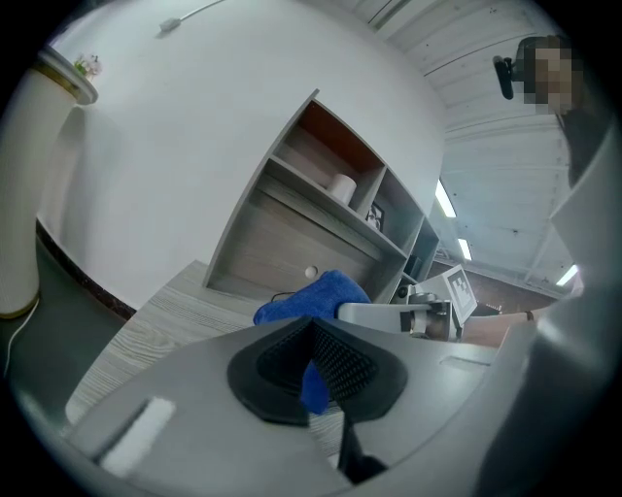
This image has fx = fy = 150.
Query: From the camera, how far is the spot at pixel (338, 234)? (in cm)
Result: 54.0
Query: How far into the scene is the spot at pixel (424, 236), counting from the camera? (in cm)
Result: 70.9
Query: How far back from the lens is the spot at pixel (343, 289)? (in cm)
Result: 16.0
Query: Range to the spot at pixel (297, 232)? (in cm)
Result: 49.7
